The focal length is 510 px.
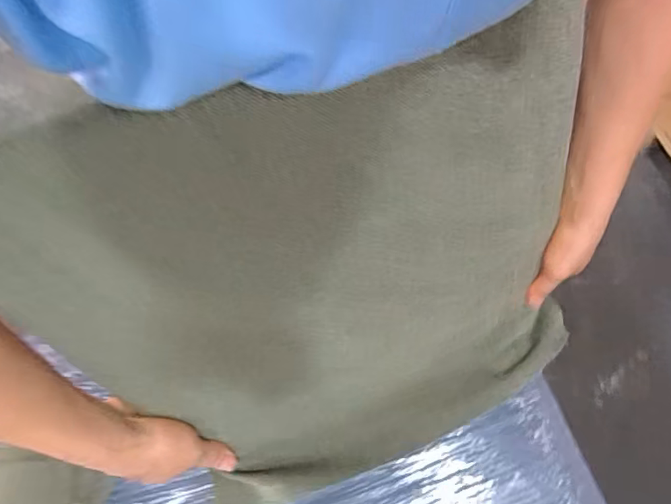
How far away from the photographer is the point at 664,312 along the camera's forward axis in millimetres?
1229

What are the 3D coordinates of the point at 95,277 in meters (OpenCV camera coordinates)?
(-0.149, 0.018, 0.351)

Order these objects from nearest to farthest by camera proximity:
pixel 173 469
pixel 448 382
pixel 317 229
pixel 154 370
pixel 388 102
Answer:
pixel 388 102
pixel 317 229
pixel 154 370
pixel 173 469
pixel 448 382

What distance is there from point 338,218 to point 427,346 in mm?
221

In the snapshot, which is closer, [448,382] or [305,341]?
[305,341]

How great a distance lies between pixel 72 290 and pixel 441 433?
37.9cm

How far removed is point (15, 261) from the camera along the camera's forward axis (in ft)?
1.08

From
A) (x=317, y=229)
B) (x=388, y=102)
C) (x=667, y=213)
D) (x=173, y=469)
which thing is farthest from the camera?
(x=667, y=213)

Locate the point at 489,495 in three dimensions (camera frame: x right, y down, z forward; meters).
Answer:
(0.166, 0.261, 0.518)

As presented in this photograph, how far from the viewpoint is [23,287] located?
343 millimetres

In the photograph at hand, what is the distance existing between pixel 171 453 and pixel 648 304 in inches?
48.55

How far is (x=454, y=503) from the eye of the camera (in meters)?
0.52

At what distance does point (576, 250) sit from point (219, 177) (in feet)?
1.19

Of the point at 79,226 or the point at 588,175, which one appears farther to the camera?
the point at 588,175

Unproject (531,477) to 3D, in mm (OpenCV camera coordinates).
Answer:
(214, 246, 521)

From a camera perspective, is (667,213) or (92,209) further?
(667,213)

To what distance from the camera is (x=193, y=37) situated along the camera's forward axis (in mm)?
224

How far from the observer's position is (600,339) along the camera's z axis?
120.9 centimetres

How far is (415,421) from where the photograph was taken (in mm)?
544

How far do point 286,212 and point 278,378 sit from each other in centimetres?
18.5

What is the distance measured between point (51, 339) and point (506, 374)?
1.448 feet

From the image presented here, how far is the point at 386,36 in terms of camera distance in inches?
10.37

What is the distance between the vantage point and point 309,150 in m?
0.33
